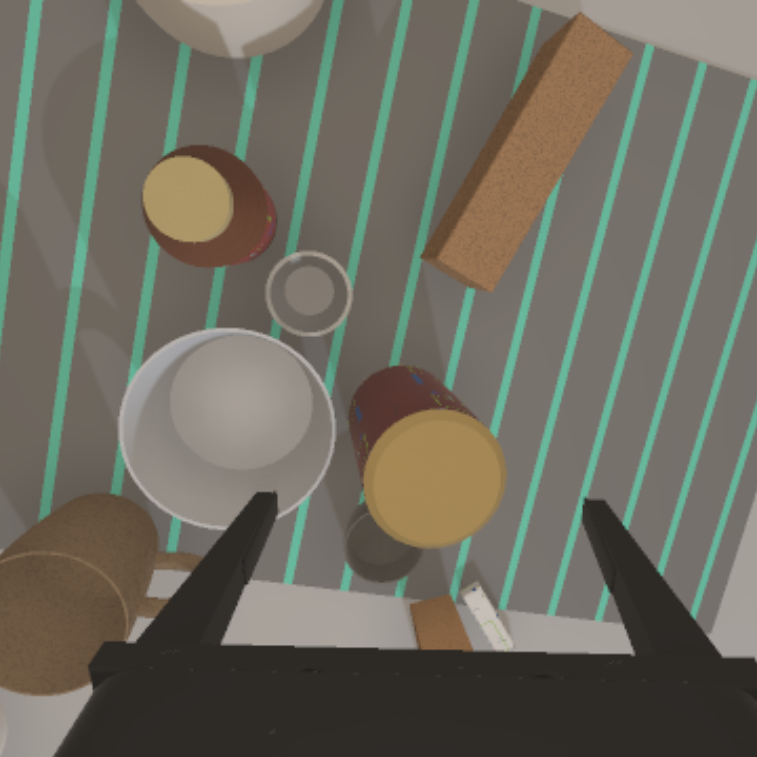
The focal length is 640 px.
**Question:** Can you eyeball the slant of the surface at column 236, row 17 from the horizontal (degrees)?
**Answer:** 89°

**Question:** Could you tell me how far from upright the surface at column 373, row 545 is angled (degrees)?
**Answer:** 90°

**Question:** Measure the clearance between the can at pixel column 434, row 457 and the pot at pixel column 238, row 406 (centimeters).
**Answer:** 1 cm

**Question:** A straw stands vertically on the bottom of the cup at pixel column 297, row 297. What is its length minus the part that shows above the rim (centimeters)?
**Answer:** 3 cm

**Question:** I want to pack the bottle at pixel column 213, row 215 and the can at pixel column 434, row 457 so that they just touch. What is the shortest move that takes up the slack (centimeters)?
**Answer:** 10 cm

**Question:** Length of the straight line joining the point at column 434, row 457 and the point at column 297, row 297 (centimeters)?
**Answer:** 15 cm

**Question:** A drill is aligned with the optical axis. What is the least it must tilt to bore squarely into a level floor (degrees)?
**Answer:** 13°

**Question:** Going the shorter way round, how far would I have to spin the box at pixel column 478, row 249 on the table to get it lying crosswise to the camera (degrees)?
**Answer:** 60°

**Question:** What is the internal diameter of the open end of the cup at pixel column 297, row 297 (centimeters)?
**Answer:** 4 cm

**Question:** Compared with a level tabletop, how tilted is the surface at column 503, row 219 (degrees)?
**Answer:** 0°

